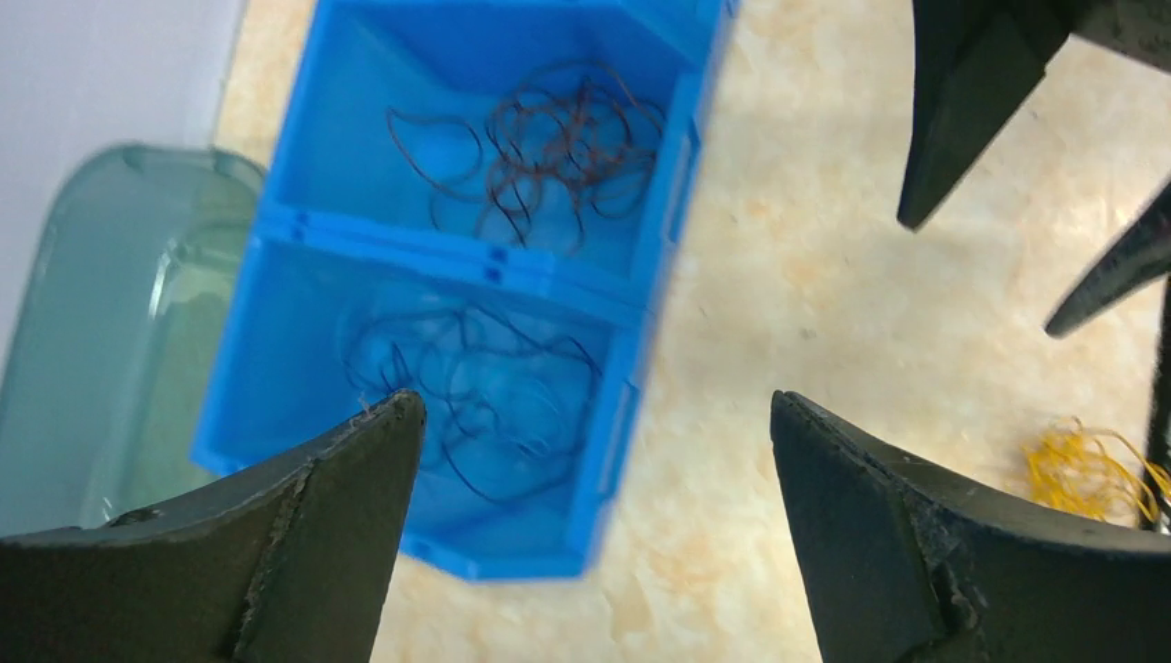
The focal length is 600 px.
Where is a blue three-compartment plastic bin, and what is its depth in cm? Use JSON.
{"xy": [457, 268], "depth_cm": 30.7}
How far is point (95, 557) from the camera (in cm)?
5.3
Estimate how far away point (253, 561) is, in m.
0.077
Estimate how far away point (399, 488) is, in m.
0.131
